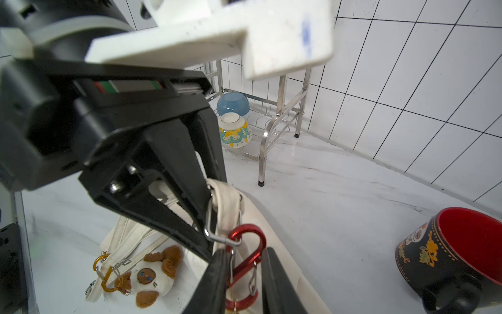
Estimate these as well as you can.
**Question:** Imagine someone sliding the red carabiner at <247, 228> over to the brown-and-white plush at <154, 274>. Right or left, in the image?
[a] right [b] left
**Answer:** [b]

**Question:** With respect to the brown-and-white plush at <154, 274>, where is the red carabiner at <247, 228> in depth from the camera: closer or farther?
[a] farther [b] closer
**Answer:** [b]

